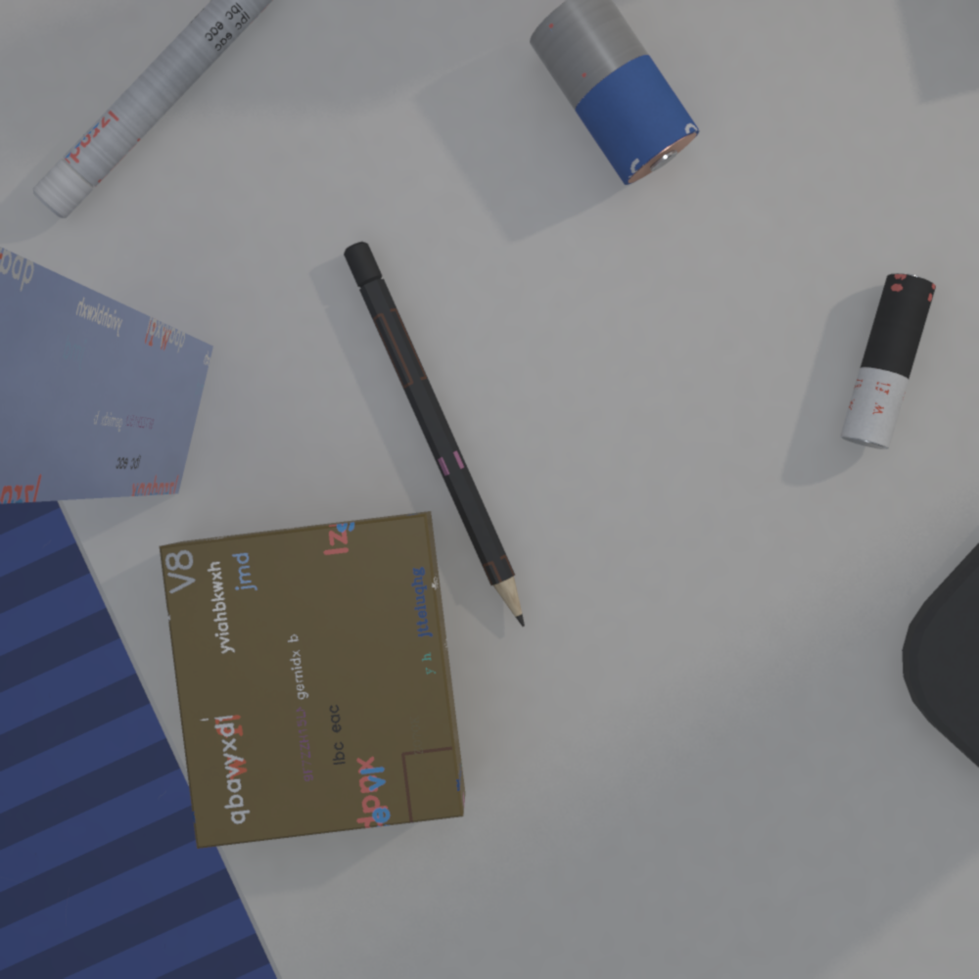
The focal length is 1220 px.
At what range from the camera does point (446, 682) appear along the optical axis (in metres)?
0.342

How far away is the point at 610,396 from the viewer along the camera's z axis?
367 mm

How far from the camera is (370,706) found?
34.1 cm

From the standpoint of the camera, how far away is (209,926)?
101.0 centimetres

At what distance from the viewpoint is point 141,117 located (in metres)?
0.356

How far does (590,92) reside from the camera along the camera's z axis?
1.128 feet

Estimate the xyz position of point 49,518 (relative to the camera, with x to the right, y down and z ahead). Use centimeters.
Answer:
(-36.3, 2.4, 100.6)

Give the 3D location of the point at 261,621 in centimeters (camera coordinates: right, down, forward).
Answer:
(-6.4, 3.7, 34.1)

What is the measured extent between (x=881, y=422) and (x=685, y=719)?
4.14 inches

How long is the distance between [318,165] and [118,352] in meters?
0.113

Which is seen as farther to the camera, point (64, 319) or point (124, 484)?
point (124, 484)

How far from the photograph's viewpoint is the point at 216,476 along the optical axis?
0.368 metres

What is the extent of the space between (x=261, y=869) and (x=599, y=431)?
0.549 feet

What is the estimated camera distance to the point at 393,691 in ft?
1.120

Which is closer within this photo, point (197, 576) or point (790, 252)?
point (197, 576)

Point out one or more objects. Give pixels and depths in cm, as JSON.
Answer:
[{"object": "pencil", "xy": [434, 424], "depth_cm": 36.0}, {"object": "box", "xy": [313, 679], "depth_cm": 34.1}]

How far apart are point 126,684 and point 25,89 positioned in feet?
2.357

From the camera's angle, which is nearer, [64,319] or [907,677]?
[64,319]
